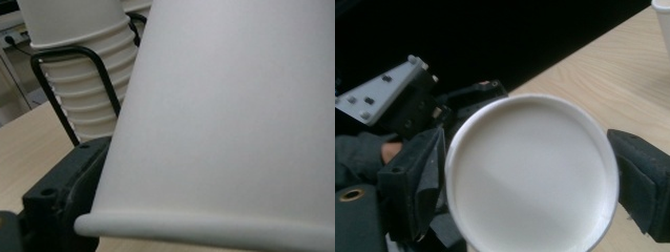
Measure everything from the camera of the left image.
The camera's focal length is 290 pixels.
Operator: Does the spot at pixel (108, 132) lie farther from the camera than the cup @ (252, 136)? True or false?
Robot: true
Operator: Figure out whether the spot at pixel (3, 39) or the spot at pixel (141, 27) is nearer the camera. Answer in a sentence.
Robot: Of the spot at pixel (141, 27) and the spot at pixel (3, 39), the lower depth value goes to the spot at pixel (141, 27).
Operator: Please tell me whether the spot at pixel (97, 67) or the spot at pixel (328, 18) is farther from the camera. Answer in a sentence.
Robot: Of the spot at pixel (97, 67) and the spot at pixel (328, 18), the camera is farther from the spot at pixel (97, 67).
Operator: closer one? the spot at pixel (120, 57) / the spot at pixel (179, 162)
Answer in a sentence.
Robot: Measured from the camera, the closer of the spot at pixel (120, 57) and the spot at pixel (179, 162) is the spot at pixel (179, 162).
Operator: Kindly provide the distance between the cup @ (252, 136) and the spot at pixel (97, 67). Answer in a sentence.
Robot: The cup @ (252, 136) and the spot at pixel (97, 67) sit about 0.204 meters from each other.
